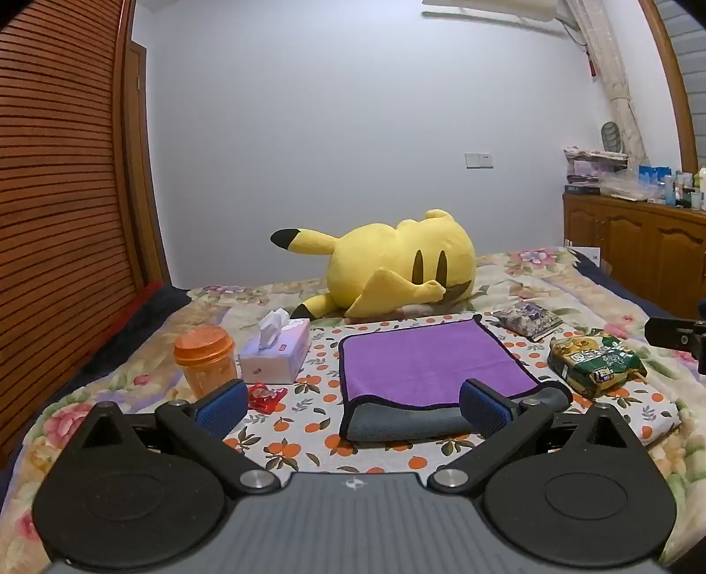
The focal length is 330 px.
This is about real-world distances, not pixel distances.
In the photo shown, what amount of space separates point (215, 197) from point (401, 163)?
107.6cm

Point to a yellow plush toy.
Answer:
[397, 269]

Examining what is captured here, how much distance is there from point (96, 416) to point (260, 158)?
6.061ft

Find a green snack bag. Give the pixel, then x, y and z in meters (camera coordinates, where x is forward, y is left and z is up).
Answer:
(595, 364), at (0.373, -0.342, -0.083)

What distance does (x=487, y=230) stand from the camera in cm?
178.7

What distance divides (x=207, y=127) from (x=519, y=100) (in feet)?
6.126

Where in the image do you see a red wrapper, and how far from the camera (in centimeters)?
(264, 397), 45.5 centimeters

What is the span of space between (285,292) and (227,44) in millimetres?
1647

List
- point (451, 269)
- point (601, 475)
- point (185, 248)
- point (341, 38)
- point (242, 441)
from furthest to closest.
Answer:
point (185, 248)
point (341, 38)
point (451, 269)
point (242, 441)
point (601, 475)

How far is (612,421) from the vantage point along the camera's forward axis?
0.071 metres

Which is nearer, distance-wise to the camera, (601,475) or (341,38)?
(601,475)

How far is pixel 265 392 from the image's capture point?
1.547 ft

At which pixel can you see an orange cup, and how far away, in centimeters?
[204,360], 35.1 centimeters

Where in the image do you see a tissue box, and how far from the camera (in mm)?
(277,353), 497 mm

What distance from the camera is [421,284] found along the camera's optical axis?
77.5 cm

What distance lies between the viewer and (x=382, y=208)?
175.2 centimetres

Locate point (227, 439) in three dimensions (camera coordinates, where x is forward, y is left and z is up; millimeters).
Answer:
(383, 169, -175)

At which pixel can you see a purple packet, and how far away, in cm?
(527, 319), 57.1 cm

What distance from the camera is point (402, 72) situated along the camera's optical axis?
4.894 feet

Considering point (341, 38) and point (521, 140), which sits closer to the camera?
point (341, 38)

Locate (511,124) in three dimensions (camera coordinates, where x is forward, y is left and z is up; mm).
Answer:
(1572, -918, 1072)

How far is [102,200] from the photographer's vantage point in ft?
2.218

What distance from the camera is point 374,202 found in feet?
5.708
